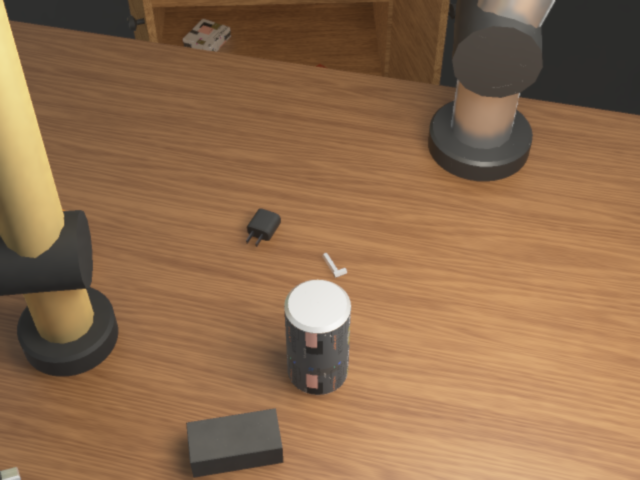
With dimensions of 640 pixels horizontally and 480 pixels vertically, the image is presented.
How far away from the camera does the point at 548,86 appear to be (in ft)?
8.173

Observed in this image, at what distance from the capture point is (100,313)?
100.7cm

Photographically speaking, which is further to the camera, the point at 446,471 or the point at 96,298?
the point at 96,298

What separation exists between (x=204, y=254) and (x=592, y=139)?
1.793 feet

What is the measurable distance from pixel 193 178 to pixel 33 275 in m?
0.349

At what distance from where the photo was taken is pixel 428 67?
175.6 centimetres

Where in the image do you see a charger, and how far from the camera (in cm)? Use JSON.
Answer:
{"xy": [263, 225], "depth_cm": 111.2}

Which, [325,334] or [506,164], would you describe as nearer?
[325,334]

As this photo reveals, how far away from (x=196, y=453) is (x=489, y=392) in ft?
1.038

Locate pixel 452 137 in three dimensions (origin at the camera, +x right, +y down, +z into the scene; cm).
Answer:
(17.2, -13.3, 119.3)

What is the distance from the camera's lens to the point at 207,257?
43.52 inches

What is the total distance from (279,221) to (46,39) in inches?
20.79

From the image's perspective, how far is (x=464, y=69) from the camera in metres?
1.068

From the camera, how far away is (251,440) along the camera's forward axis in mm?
908

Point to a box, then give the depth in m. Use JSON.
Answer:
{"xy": [234, 442], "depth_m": 0.906}

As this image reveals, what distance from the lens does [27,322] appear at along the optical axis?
999 millimetres

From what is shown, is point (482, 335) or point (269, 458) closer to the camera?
point (269, 458)

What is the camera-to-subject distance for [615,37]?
2.634m

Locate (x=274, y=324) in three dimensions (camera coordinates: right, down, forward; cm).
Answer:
(-5.2, 9.6, 104.0)
